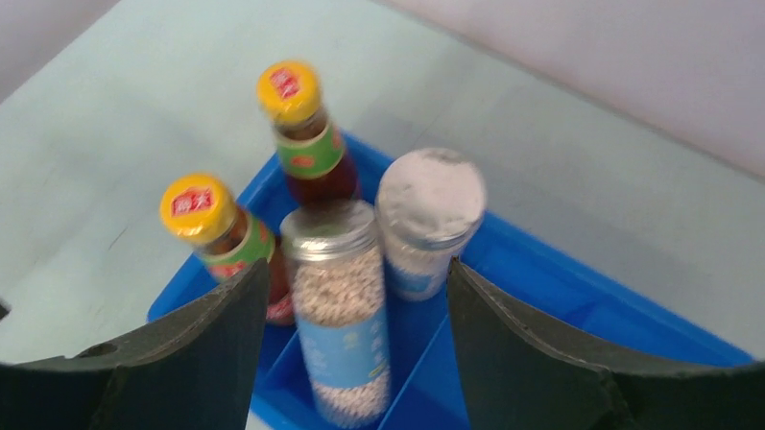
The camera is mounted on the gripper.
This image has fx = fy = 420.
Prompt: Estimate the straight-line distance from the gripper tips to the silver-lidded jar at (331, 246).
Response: Roughly 8.3 centimeters.

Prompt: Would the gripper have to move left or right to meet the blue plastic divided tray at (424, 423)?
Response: Right.

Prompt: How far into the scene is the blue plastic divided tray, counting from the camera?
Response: Roughly 32.0 centimeters.

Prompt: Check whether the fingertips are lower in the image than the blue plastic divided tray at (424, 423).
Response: No.

